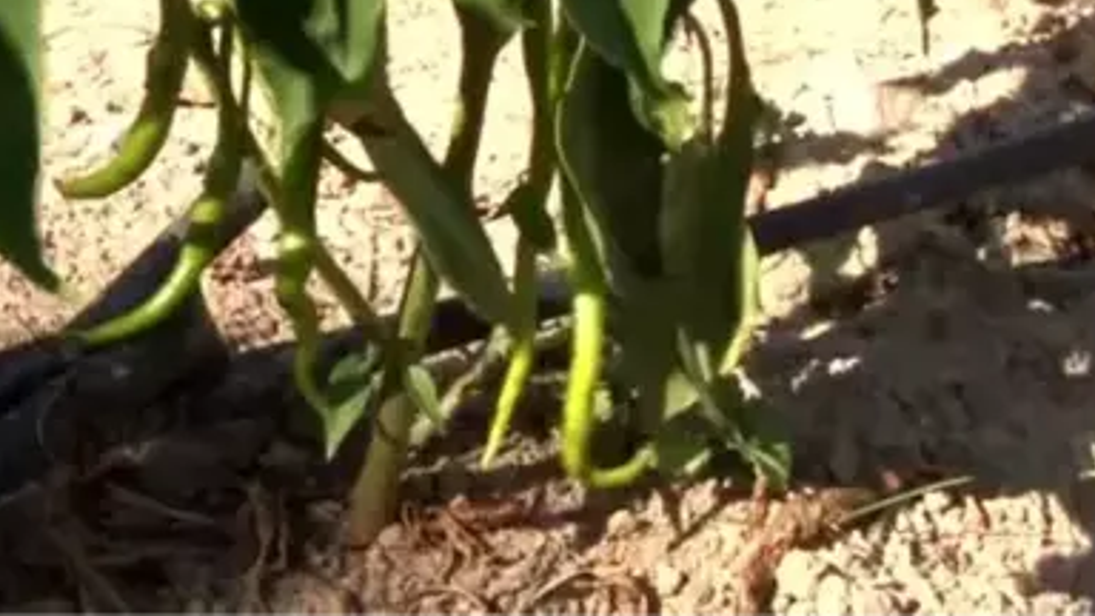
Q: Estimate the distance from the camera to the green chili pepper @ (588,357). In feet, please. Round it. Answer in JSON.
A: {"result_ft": 4}
